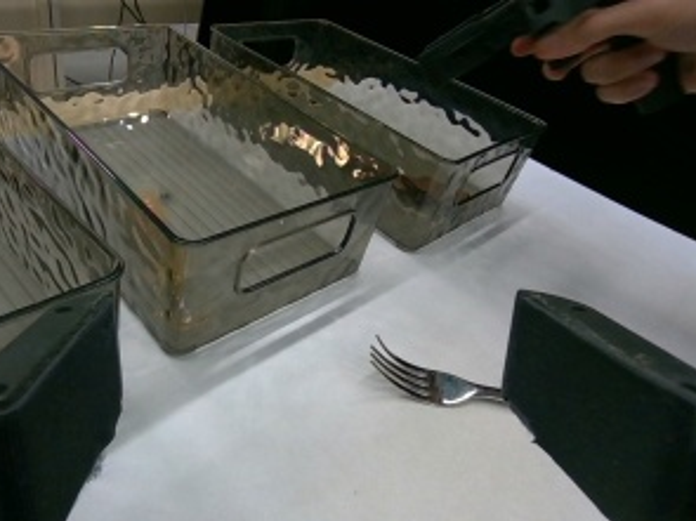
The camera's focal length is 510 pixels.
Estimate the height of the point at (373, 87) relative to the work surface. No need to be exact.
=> Its height is 4 centimeters.
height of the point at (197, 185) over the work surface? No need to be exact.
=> Its height is 0 centimeters.
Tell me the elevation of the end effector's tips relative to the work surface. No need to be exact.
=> I'd estimate 13 centimeters.
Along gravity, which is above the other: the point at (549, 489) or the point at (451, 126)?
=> It's the point at (451, 126).
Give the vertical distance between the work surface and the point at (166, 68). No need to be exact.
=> It's 4 centimeters up.
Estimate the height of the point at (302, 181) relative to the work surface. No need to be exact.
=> It's 3 centimeters up.
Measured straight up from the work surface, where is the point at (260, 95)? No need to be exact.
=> It's 7 centimeters up.
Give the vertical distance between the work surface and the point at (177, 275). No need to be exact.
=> It's 6 centimeters up.
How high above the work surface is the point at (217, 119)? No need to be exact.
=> Its height is 3 centimeters.
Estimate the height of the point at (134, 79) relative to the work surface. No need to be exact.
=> It's 3 centimeters up.
